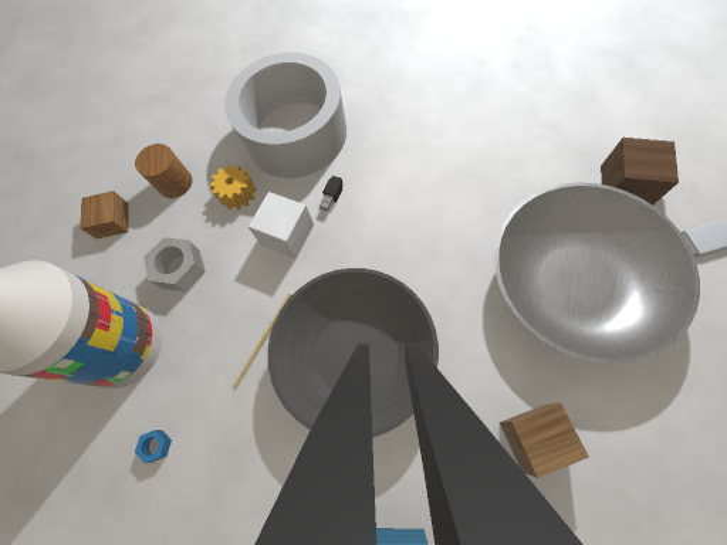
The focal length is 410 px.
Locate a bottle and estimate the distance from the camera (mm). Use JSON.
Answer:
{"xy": [73, 329], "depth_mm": 238}

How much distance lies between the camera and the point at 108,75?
43.9 cm

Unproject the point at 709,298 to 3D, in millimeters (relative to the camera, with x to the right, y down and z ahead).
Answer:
(259, 20, 306)

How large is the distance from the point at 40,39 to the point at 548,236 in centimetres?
59.0

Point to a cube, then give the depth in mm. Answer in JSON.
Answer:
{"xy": [544, 440], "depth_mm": 250}

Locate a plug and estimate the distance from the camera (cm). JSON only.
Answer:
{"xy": [331, 192], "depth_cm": 34.9}

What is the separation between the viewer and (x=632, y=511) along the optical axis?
262 millimetres

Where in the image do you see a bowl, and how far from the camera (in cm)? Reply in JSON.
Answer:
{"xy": [332, 335], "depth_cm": 31.4}

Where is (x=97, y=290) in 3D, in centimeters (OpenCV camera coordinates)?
(-17.5, 1.2, 26.8)

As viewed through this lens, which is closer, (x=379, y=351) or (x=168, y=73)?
(x=379, y=351)

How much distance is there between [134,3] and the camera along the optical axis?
1.568ft

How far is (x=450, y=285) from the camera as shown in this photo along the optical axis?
32.5cm

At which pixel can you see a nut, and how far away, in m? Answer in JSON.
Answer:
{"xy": [145, 443], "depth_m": 0.294}

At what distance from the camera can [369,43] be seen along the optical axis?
1.397ft

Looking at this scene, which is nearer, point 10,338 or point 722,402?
point 10,338

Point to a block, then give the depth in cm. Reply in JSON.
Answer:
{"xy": [281, 224], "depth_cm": 31.7}

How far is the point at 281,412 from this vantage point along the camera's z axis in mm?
301

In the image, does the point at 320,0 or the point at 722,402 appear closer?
the point at 722,402

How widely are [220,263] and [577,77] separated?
1.225 feet

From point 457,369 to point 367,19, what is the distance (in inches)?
14.83

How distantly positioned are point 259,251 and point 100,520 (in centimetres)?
22.2

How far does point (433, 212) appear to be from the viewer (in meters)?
0.350

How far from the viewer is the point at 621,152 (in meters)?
0.317
